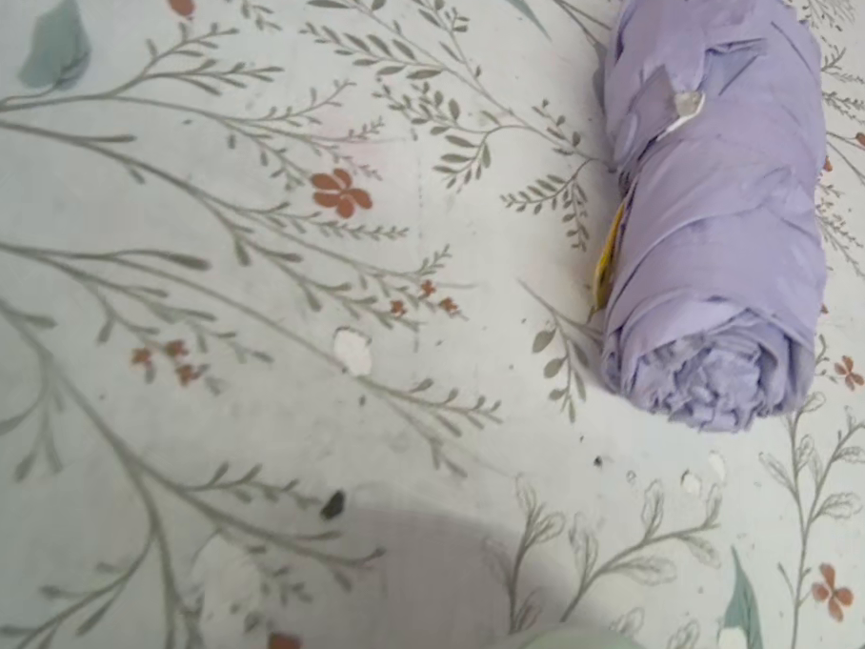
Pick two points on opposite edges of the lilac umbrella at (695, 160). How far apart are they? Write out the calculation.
Physical size ≈ 5.5 cm
Edge pixels: (614, 161), (823, 160)
Apparent size = √((823 − 614)² + (161 − 160)²) = 209 px
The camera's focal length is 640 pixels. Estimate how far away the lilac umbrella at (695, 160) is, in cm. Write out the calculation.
Distance from the camera = focal length × physical size / apparent size = 640 × 5.5 / 209 = 16.8 cm
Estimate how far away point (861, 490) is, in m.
0.19
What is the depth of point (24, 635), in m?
0.10
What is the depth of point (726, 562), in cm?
15.8
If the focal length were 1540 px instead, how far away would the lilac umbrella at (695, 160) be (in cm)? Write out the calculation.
Distance from the camera = focal length × physical size / apparent size = 1540 × 5.5 / 209 = 40.5 cm
